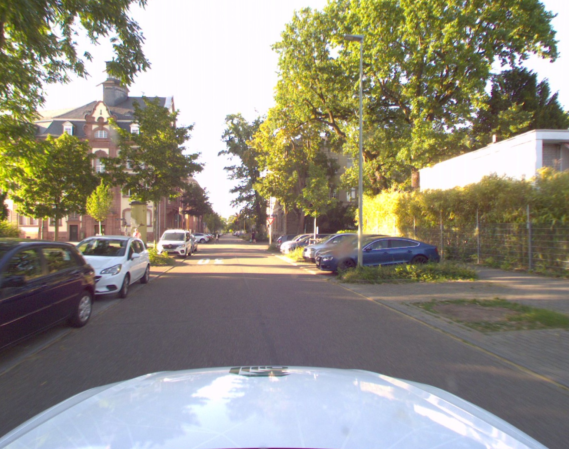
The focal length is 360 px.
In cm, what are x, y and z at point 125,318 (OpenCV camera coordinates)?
(-295, 171, 638)

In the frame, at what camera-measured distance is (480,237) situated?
15442 mm

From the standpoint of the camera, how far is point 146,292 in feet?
30.7

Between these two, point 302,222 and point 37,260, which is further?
point 302,222

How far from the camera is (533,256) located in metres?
13.0

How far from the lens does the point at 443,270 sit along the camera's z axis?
39.2 ft

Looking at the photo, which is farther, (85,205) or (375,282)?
(85,205)

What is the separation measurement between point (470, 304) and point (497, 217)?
8.25 m

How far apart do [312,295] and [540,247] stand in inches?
352

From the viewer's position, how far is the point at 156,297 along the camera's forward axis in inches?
338

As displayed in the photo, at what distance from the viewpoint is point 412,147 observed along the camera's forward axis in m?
26.8

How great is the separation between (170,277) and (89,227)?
148 feet

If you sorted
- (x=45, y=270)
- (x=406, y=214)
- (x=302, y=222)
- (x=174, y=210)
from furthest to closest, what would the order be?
(x=174, y=210) > (x=302, y=222) > (x=406, y=214) > (x=45, y=270)

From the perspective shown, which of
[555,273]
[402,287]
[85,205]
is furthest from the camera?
[85,205]

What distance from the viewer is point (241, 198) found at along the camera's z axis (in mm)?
59193

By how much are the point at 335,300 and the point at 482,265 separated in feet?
30.3

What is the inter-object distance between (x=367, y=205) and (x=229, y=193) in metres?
39.0

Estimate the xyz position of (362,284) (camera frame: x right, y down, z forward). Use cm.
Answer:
(230, 178, 1108)

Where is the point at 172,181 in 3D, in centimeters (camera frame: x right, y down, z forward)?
(-572, -211, 1765)

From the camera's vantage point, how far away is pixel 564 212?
12134 mm

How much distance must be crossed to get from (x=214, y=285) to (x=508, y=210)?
11237 millimetres

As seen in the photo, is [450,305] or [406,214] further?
[406,214]

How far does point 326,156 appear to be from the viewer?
5723 cm
